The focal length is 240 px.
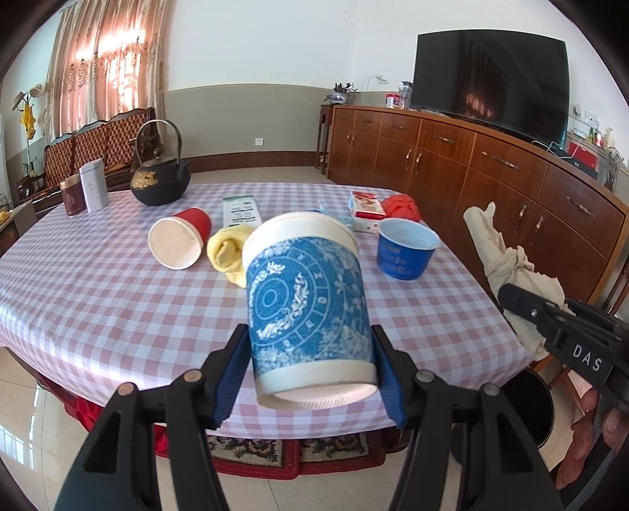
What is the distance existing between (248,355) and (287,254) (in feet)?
0.161

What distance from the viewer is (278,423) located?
17.5 cm

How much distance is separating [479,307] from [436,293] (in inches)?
2.61

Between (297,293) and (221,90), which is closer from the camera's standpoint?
(297,293)

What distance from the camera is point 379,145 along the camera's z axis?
1449 mm

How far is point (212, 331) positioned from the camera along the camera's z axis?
0.205 m

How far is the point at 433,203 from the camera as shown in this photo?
1.124m

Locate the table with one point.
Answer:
(98, 291)

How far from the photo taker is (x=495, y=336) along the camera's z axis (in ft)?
0.687

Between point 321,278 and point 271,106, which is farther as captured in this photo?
point 271,106

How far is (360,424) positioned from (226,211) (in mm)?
323

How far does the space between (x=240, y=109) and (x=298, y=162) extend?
3.040 feet

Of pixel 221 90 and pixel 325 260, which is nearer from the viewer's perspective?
pixel 325 260

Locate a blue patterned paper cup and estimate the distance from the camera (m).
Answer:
(306, 307), 0.091 m

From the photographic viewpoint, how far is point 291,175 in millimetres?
2337

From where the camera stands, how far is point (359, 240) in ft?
1.186

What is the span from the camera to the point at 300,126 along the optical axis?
7.768 ft

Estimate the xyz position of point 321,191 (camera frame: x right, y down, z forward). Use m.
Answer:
(0.032, -0.179, 0.542)

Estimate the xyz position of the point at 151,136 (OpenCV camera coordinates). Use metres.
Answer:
(-1.535, -1.302, 1.739)
